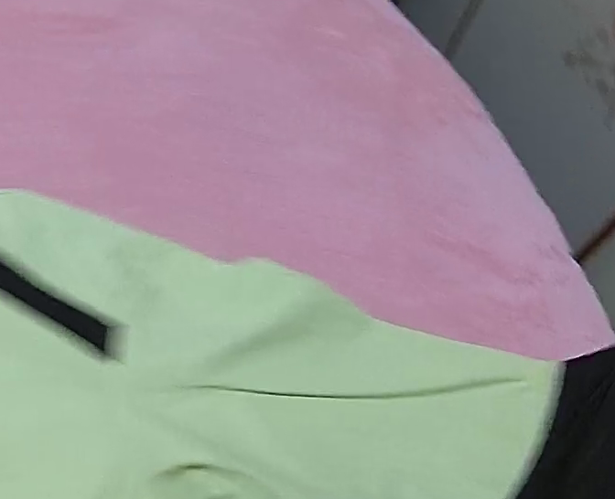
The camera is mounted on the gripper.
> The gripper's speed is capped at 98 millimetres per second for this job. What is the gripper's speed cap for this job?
The speed cap is 98 millimetres per second.
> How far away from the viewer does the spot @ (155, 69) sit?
19.2 inches
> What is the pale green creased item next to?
It is next to a pink surface with a curved outer edge.
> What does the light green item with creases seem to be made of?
It seems to be made of fabric.
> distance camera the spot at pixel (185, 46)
20.8 inches
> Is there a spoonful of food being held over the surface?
No, there isn't.
